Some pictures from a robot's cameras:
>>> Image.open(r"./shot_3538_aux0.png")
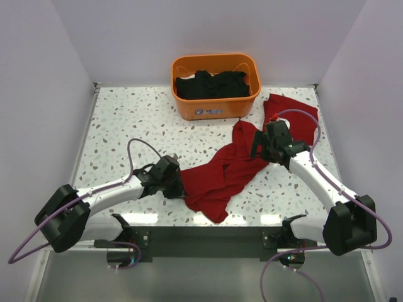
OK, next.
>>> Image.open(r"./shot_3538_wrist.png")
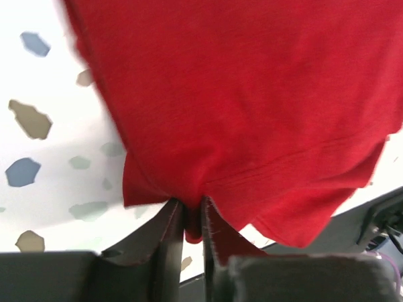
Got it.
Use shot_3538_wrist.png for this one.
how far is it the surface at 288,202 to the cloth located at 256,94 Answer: 11 centimetres.
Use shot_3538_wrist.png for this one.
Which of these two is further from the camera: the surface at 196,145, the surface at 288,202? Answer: The surface at 288,202.
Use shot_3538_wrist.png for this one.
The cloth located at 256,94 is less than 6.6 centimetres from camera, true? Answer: No.
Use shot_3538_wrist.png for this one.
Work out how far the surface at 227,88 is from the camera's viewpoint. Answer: 14 centimetres.
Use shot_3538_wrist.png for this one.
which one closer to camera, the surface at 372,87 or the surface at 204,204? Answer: The surface at 204,204.
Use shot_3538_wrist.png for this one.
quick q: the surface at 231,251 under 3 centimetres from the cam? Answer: No.
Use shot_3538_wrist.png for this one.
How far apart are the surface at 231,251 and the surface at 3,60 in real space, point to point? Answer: 10 centimetres.
